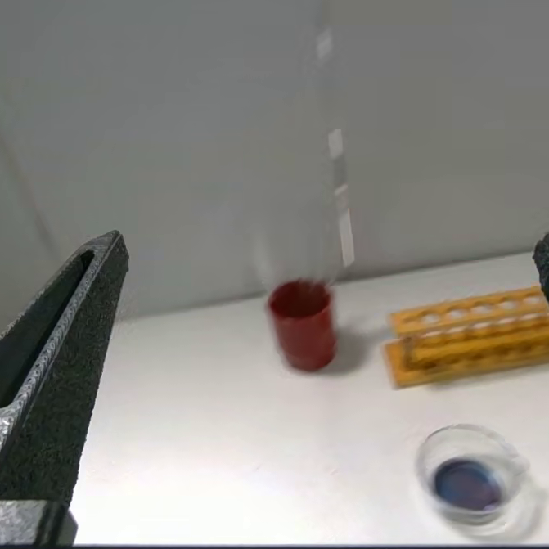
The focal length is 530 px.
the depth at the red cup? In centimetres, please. 66.9 cm.
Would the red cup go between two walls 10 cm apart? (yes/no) Yes.
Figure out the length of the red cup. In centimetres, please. 11.3 cm.
